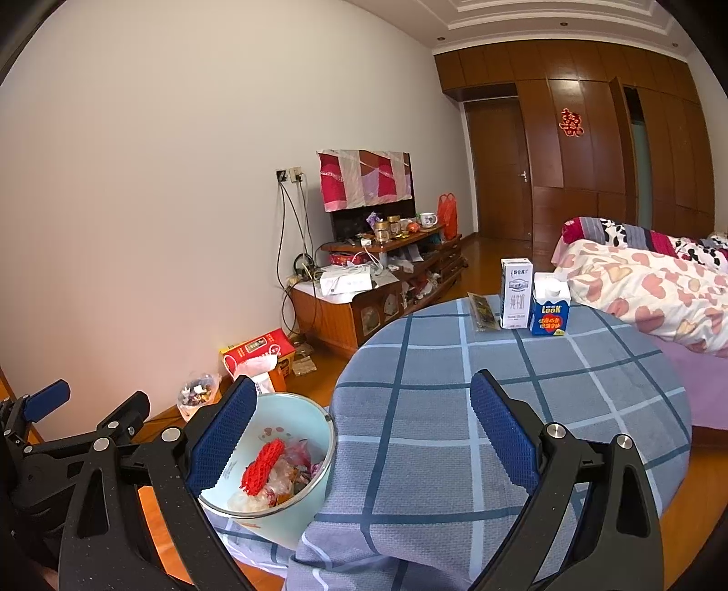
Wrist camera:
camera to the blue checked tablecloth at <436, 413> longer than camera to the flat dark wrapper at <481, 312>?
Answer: no
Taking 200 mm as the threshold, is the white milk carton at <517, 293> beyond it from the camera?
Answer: yes
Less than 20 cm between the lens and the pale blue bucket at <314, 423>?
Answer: no
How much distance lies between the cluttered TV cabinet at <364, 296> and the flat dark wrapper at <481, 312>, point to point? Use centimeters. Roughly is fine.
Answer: 89 cm
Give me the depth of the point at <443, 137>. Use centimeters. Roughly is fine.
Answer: 290 cm
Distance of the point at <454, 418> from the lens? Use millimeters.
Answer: 319 mm
